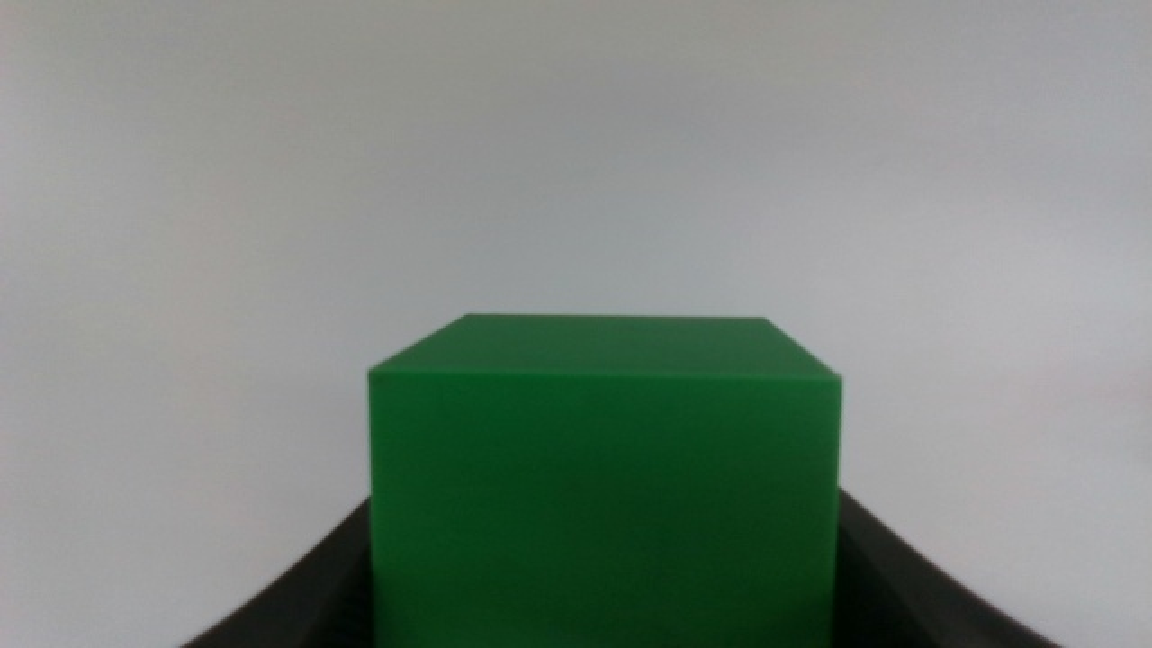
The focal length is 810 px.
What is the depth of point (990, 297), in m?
0.301
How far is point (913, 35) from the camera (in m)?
0.311
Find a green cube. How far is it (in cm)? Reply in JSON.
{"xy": [605, 449], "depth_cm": 9.6}
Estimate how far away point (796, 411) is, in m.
0.096
